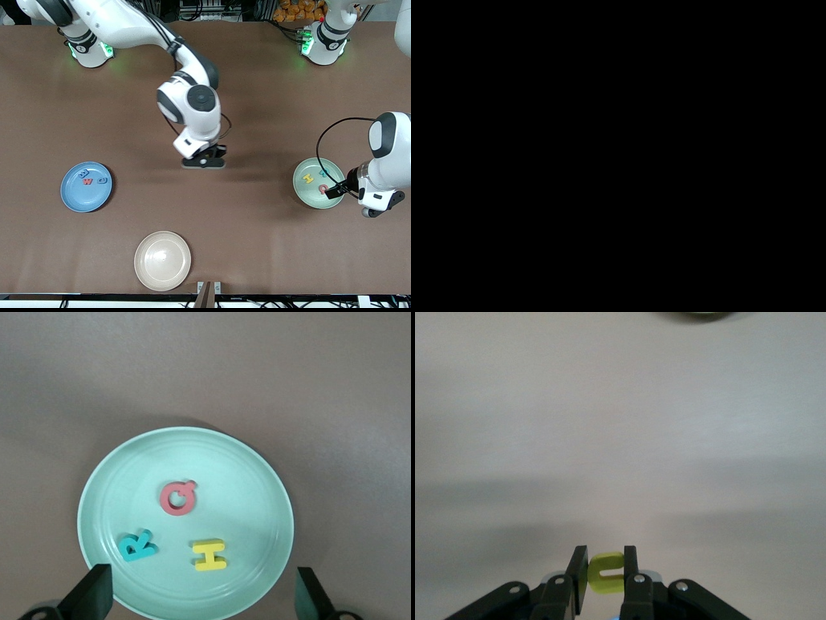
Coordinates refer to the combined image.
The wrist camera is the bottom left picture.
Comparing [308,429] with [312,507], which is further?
[312,507]

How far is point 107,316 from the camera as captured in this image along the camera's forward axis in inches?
10.56

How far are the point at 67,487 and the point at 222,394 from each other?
6.87 inches

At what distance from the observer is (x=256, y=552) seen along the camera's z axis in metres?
0.312

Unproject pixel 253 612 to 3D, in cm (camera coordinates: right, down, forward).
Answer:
(5.3, 16.4, 34.2)

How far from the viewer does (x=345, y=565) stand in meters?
0.324

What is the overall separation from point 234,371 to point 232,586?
21.4cm

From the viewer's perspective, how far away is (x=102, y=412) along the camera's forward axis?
0.290 metres

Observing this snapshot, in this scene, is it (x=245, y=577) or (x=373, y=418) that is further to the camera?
(x=245, y=577)

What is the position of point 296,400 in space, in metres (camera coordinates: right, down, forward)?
(0.084, -0.060, 0.281)

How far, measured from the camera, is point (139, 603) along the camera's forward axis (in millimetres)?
315

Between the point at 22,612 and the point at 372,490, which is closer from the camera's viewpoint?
the point at 372,490

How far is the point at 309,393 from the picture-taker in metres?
0.279

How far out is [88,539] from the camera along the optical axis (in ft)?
0.984

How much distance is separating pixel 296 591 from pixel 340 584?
0.223 metres

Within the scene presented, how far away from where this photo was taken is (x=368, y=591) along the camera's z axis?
0.331m

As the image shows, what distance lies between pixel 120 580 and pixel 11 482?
0.142m
